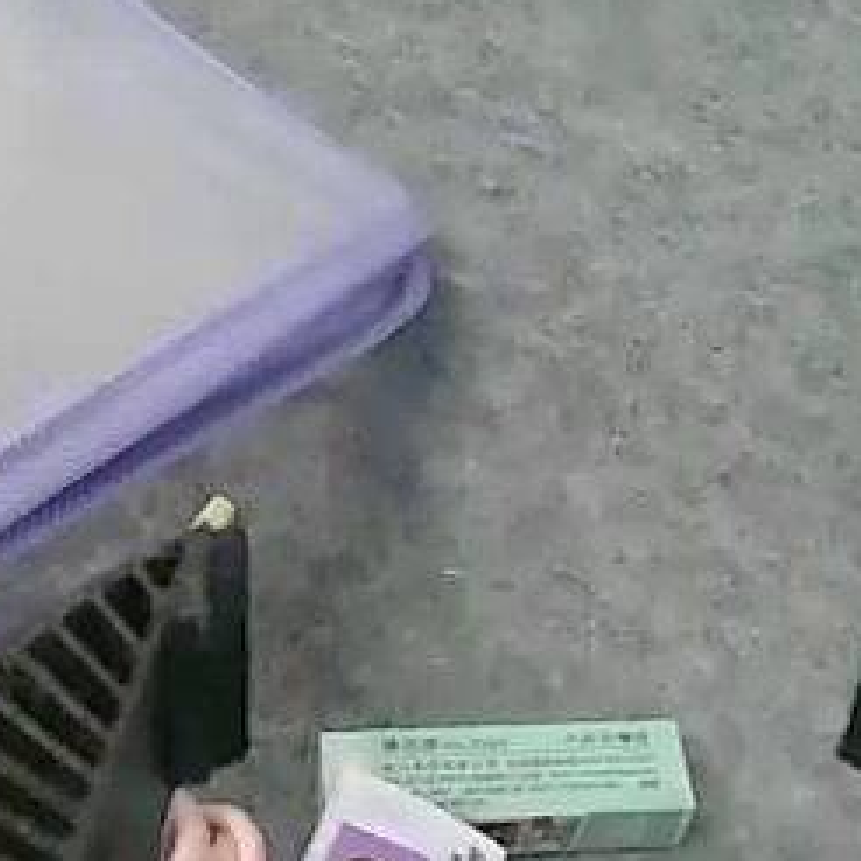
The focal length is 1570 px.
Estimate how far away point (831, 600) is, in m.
0.297
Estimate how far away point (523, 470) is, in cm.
31.3
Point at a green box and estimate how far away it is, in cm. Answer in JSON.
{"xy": [505, 782], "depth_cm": 25.1}
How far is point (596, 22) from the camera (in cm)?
41.0
